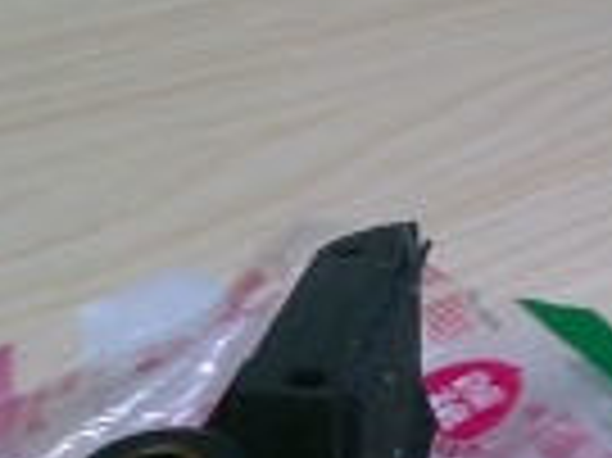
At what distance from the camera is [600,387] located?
0.600 ft

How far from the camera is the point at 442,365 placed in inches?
7.76

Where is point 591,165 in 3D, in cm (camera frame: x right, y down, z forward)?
(8.7, -2.0, 29.5)

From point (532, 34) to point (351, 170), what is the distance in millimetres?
96

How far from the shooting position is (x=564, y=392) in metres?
0.19

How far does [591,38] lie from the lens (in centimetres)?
34.1

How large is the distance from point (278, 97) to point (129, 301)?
0.335 feet

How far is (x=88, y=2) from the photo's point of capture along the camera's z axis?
1.163 ft

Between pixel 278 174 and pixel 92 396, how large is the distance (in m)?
0.11

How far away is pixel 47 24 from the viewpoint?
345 mm

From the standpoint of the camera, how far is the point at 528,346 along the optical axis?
7.75 inches

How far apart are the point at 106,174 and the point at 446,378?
0.14 m

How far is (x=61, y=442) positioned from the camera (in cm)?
18.6

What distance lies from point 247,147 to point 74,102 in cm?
5.4

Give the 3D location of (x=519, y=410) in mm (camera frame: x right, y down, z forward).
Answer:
(41, 35, 186)

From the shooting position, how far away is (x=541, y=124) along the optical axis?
1.013 ft

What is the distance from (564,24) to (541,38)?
0.043ft

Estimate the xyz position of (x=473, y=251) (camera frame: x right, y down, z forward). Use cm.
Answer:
(4.6, 0.6, 27.1)
